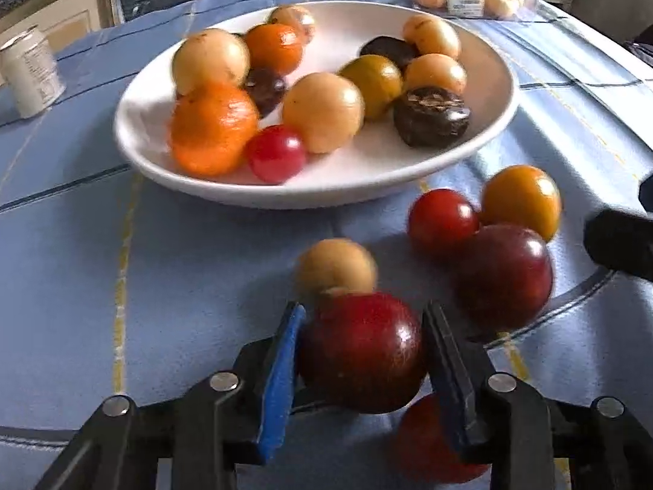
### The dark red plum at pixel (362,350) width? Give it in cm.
3.6 centimetres

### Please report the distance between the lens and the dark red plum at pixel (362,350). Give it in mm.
96 millimetres

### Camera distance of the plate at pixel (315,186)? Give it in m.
0.134 metres

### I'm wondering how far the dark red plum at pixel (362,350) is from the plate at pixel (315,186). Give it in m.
0.063 metres

